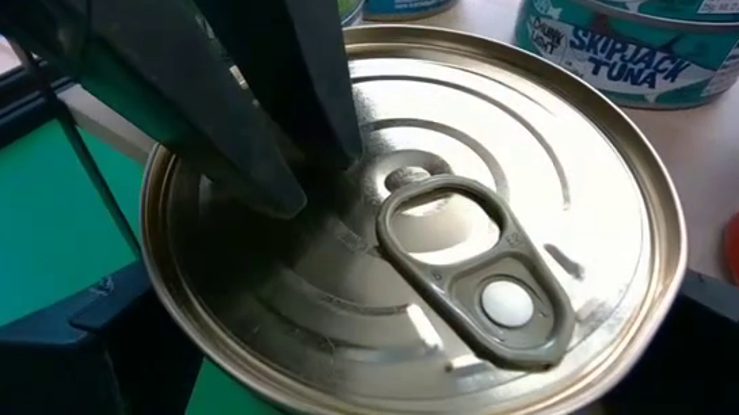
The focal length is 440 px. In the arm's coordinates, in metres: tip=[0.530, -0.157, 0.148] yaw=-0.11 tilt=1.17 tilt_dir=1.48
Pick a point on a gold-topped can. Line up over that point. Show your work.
Gold-topped can: pixel (533, 159)
Where the gripper would land: (400, 246)
Gap right in the picture ≈ 0.025 m
Gap up in the picture ≈ -0.004 m
Picture right, in the arm's axes = (cos(yaw), sin(yaw)) = (cos(-0.11), sin(-0.11)) = (0.994, -0.110)
Picture up, in the arm's axes = (-sin(yaw), cos(yaw)) = (0.110, 0.994)
Move = gap right · picture right + gap up · picture up = 0.025 · (0.994, -0.110) + (-0.004) · (0.110, 0.994) = (0.024, -0.007) m
Target = tip + move = (0.530, -0.157) + (0.024, -0.007) = (0.554, -0.164) m
Distance to move = √(0.024² + (-0.007)²) = 0.025 m
Lined up to begin with (within 0.02 m)? 0.025 ≥ 0.02, so no
